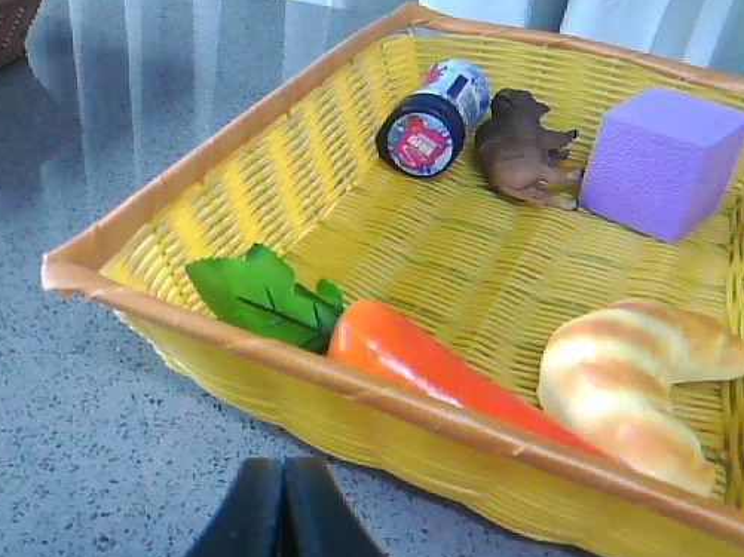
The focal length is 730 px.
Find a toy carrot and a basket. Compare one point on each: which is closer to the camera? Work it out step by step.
Toy carrot: at (251, 291), depth ~ 29.1 cm
Basket: at (489, 269), depth ~ 39.6 cm
Comparison: 29.1 < 39.6
Closer: toy carrot
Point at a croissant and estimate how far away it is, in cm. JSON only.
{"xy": [611, 364], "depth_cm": 28.6}
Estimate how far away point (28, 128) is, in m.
0.503
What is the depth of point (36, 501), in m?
0.280
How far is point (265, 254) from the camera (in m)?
0.292
